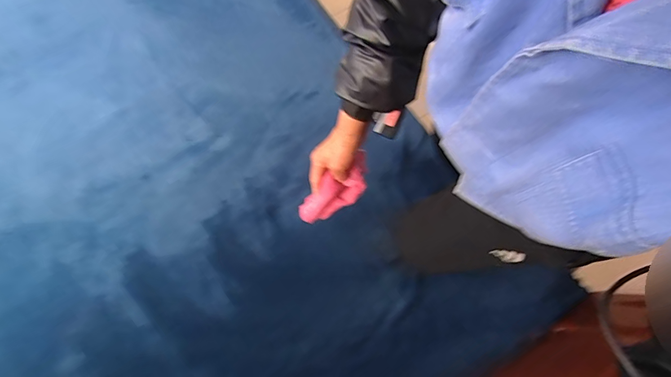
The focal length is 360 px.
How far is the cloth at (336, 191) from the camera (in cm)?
62.2
